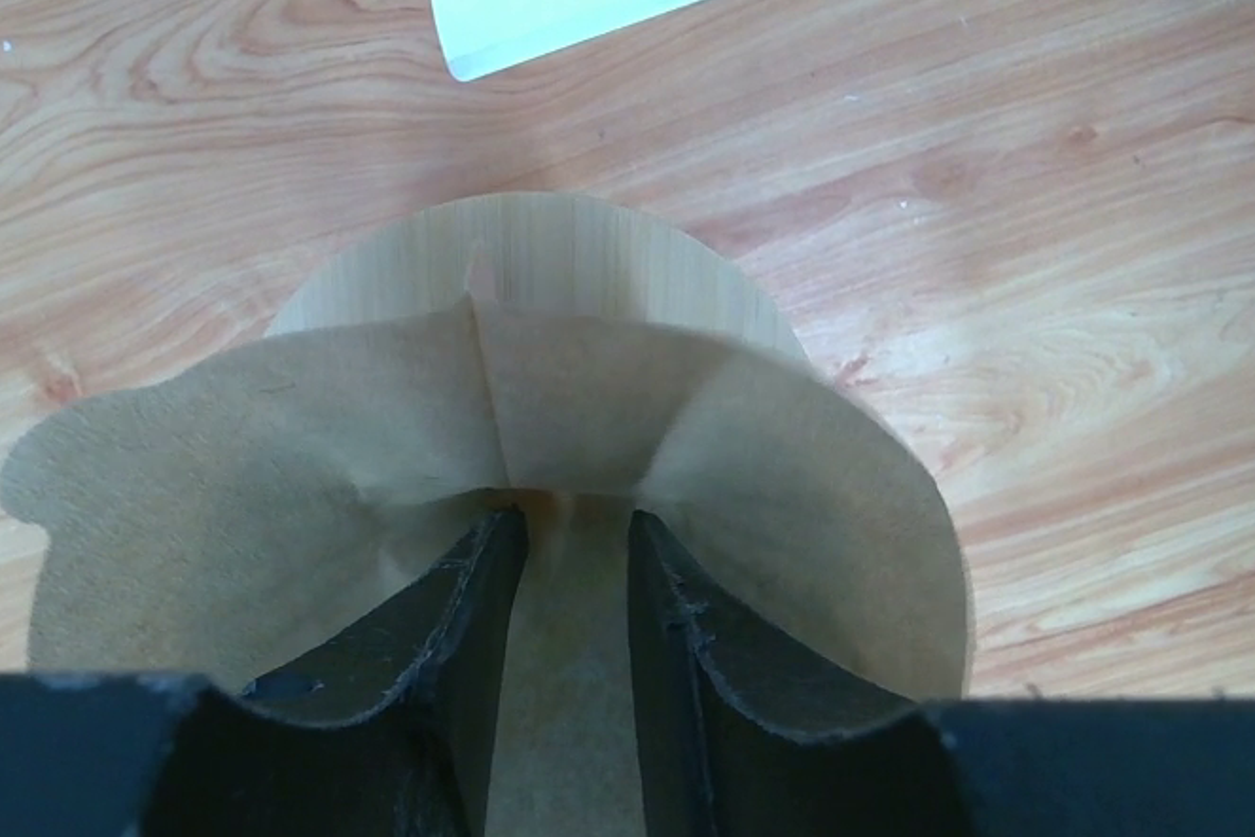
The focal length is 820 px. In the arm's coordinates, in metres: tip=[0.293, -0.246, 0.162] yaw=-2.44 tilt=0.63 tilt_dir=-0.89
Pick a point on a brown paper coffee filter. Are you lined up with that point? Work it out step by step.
Brown paper coffee filter: at (250, 491)
Spot straight below the gripper: (566, 500)
Offset right in the picture ≈ -0.055 m
Offset up in the picture ≈ 0.007 m
Picture right, in the arm's axes = (cos(yaw), sin(yaw)) = (cos(-2.44), sin(-2.44)) = (-0.764, -0.645)
Picture up, in the arm's axes = (-sin(yaw), cos(yaw)) = (0.645, -0.764)
Move = offset right × picture right + offset up × picture up = -0.055 × (-0.764, -0.645) + 0.007 × (0.645, -0.764) = (0.047, 0.030) m
New position = tip + move = (0.293, -0.246) + (0.047, 0.030) = (0.340, -0.216) m
Distance to move = √(0.047² + 0.030²) = 0.056 m
Lined up (within 0.02 m)? 0.056 ≥ 0.02, so no
